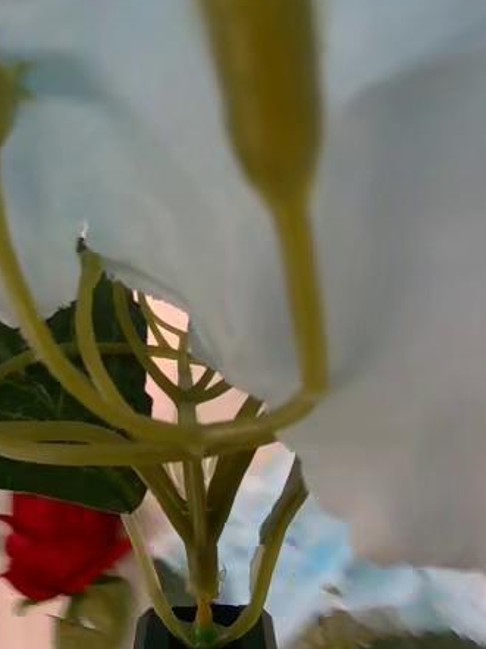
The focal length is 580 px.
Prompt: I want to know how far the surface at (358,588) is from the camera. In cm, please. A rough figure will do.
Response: Approx. 27 cm

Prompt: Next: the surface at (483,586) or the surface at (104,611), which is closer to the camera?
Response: The surface at (483,586)

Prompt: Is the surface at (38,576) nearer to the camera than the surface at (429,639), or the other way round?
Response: The surface at (429,639)

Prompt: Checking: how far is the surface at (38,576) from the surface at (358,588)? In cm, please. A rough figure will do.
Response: Approx. 17 cm

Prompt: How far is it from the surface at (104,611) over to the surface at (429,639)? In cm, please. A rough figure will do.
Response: Approx. 18 cm

